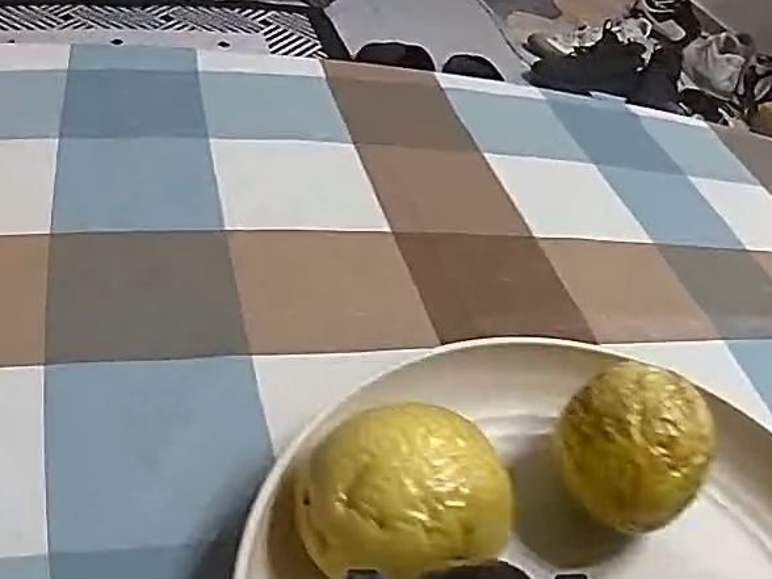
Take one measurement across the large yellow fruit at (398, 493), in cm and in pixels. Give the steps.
True size ≈ 4.9 cm
Endpoints: (296, 525), (499, 462)
Size in the image = √((499 - 296)² + (525 - 462)²) = 213 px
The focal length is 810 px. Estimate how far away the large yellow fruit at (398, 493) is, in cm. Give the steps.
Distance from the camera = focal length × true size / size in the image = 810 × 4.9 / 213 = 18.6 cm
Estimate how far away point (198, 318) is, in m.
0.255
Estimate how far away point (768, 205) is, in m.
0.460
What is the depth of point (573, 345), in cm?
25.4
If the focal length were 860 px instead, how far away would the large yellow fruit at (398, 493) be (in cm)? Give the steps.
Distance from the camera = focal length × true size / size in the image = 860 × 4.9 / 213 = 19.8 cm
